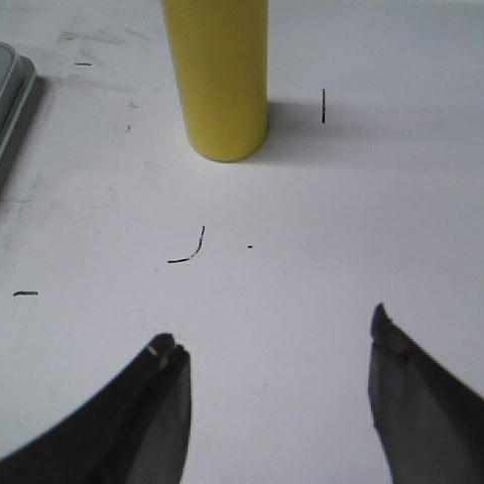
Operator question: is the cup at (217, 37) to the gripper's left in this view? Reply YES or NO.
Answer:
YES
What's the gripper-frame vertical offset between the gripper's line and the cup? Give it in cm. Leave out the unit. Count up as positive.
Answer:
7.4
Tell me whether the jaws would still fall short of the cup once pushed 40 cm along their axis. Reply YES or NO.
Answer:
NO
